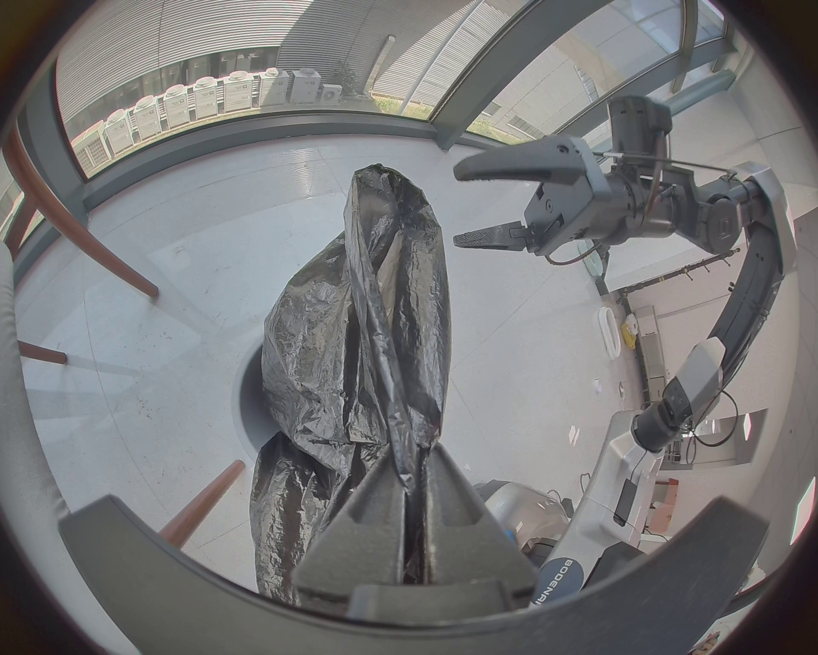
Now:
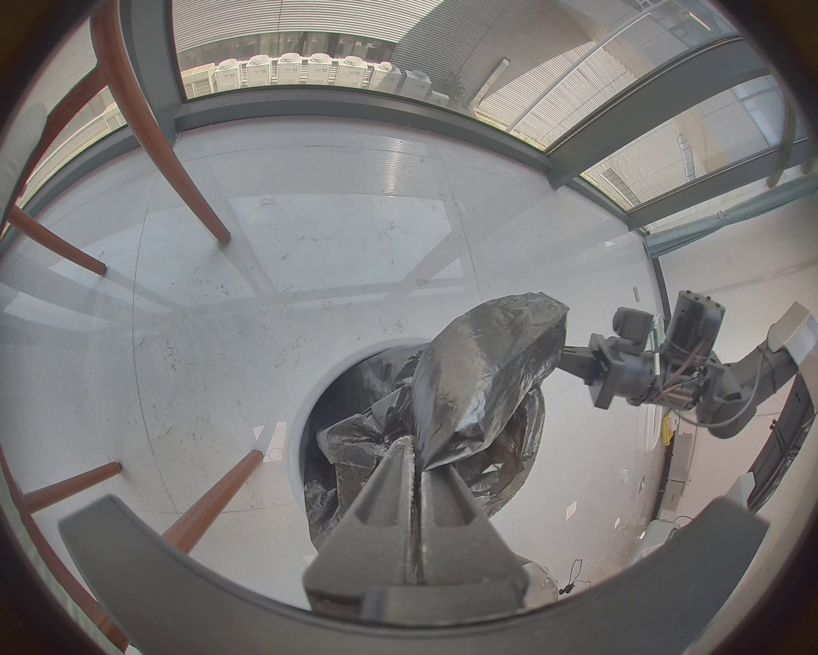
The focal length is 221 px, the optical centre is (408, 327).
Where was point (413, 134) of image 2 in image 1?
[294, 143]
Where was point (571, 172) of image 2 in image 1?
[457, 130]
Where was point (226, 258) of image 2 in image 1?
[160, 310]
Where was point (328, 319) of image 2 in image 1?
[258, 329]
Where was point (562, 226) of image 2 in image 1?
[459, 183]
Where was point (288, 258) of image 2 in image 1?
[210, 290]
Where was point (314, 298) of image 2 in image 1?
[241, 316]
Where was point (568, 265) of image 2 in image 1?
[473, 216]
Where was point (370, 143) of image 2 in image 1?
[255, 165]
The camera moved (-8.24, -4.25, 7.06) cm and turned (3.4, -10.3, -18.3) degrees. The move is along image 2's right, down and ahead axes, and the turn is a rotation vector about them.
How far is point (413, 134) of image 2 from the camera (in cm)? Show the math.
Match in image 1: (294, 143)
Lens distortion: too large to triangulate
Depth ≈ 55.1 cm
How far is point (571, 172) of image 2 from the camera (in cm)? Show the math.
Match in image 1: (457, 130)
Lens distortion: too large to triangulate
Depth ≈ 72.6 cm
